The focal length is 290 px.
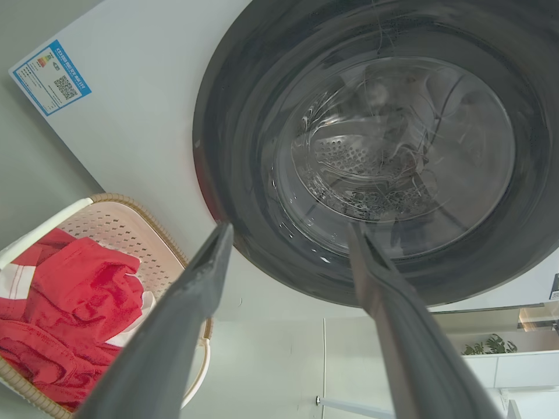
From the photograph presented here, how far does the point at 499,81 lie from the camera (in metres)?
0.266

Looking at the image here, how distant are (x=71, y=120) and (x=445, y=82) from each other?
19.17 inches

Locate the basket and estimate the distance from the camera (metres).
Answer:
(108,221), 0.407 metres

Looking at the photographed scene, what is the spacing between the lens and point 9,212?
1.314 feet

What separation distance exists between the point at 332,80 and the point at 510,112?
186 mm

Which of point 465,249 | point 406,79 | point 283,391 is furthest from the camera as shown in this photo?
point 283,391

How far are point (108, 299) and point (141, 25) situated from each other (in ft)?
1.200

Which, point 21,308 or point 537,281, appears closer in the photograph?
point 21,308

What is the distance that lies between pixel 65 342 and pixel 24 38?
46.7cm

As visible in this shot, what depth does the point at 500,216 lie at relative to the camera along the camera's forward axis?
0.350 m

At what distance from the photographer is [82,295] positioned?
0.388m

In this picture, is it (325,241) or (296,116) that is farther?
(325,241)

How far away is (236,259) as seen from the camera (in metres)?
0.493

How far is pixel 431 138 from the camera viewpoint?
35.5 centimetres

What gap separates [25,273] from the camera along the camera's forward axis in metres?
0.345

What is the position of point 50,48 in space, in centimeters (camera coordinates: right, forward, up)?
(-28.8, 35.8, 20.3)

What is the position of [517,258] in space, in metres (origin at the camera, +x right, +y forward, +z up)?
(0.326, 0.366, -0.067)

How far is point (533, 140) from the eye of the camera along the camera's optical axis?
0.283 metres
